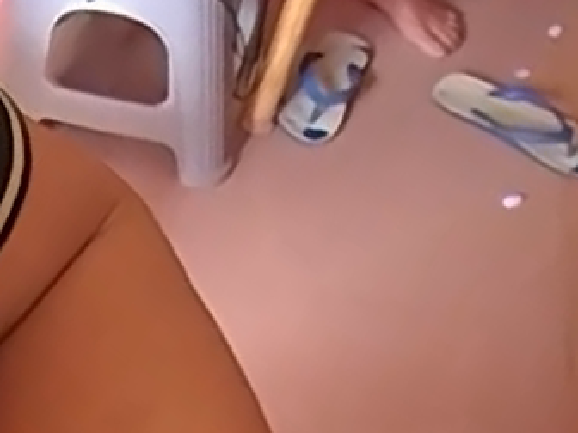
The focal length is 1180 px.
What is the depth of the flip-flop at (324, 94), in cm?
166.2
